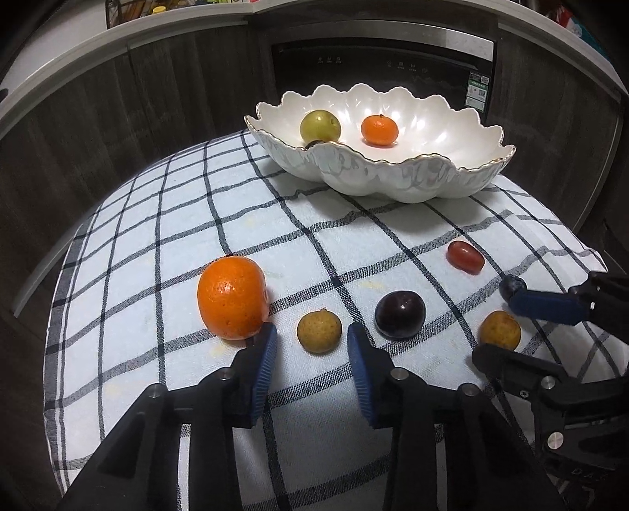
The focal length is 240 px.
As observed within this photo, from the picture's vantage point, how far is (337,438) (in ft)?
0.308

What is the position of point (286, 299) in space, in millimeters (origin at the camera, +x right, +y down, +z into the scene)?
(-15, 20, 148)

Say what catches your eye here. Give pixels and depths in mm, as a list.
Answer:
- dark purple plum (400,315): 114 mm
- large orange mandarin (232,297): 109 mm

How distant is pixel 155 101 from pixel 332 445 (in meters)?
0.675

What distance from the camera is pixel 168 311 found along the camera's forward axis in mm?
144

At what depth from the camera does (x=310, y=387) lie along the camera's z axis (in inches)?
4.42

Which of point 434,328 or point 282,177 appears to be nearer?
point 434,328

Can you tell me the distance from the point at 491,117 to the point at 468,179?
1.336 ft

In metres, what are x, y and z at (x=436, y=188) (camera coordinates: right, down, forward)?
(0.089, -0.056, 0.148)

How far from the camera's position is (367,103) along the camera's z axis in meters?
0.301

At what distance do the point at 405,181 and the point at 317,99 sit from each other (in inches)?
9.61

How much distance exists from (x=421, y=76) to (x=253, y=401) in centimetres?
60.3

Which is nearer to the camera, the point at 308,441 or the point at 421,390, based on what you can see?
the point at 421,390

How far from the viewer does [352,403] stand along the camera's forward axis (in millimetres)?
105

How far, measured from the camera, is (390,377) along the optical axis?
0.077m

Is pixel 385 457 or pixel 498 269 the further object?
pixel 498 269

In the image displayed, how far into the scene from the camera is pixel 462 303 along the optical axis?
0.134 meters

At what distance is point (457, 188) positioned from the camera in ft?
0.507
